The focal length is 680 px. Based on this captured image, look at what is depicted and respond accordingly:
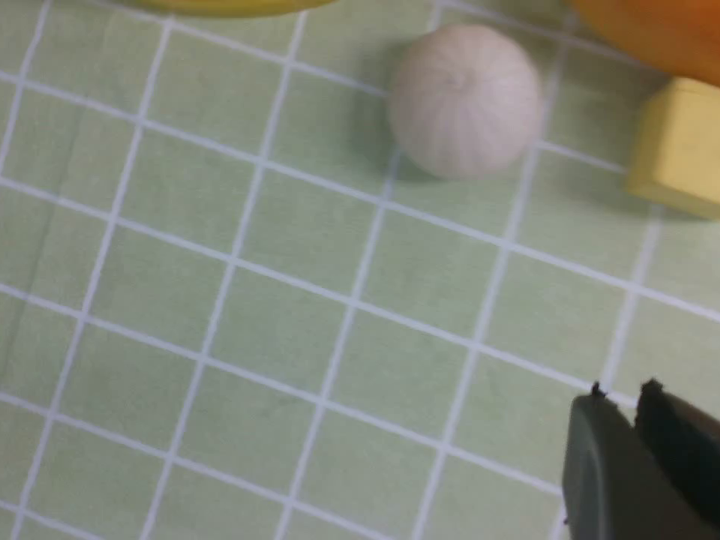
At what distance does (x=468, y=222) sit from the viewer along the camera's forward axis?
26.5 centimetres

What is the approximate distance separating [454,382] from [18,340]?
0.17 metres

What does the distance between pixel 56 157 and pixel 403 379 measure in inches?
6.49

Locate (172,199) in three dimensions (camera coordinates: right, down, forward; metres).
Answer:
(-0.075, -0.028, 0.271)

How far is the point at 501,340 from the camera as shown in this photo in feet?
0.86

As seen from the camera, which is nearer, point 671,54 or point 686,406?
point 686,406

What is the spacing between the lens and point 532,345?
0.26 meters

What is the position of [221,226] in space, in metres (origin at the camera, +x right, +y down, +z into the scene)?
(-0.055, -0.017, 0.270)

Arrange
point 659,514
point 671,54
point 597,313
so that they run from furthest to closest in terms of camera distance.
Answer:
point 597,313
point 671,54
point 659,514

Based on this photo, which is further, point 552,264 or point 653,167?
point 552,264

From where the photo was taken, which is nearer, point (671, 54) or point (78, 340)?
point (671, 54)

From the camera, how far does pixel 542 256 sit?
0.26 m

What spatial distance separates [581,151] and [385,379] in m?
0.12

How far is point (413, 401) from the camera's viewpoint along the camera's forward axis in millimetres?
263

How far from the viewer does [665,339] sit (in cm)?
25.9

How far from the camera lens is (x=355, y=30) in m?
0.27

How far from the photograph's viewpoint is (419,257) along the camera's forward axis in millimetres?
265

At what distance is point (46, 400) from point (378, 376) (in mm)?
133

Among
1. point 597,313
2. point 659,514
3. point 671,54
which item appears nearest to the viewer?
point 659,514

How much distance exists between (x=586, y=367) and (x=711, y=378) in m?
0.05

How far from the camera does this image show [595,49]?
265 mm

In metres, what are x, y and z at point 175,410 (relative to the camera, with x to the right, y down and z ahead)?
(-0.073, 0.056, 0.268)
